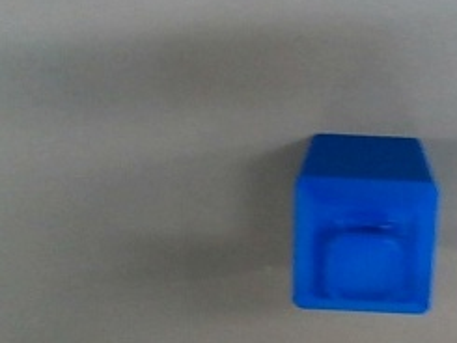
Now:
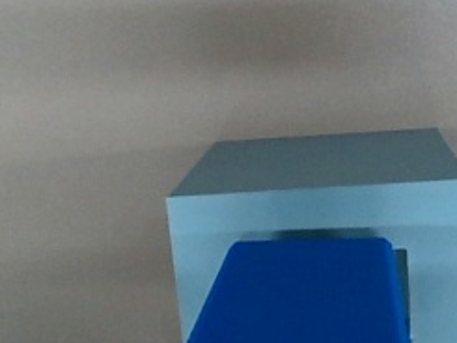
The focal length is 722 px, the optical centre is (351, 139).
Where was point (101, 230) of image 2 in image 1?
out of view
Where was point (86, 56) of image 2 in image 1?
out of view
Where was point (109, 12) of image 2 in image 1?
out of view
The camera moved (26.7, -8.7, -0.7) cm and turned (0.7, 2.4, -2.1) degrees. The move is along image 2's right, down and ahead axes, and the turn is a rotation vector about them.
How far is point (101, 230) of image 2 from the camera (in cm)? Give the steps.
In image 1: out of view, so can't triangulate
Depth ~ 29.7 cm
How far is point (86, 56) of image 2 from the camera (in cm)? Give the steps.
In image 1: out of view, so can't triangulate
Depth ~ 28.3 cm
